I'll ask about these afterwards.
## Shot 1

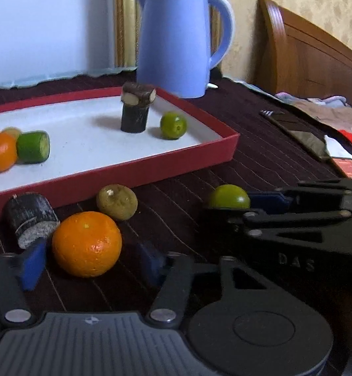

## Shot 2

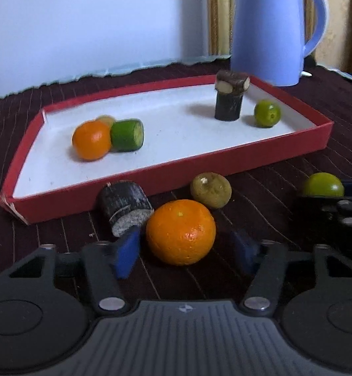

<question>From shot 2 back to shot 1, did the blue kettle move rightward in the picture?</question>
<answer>No</answer>
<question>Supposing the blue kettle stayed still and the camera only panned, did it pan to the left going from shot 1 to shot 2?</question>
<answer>Yes</answer>
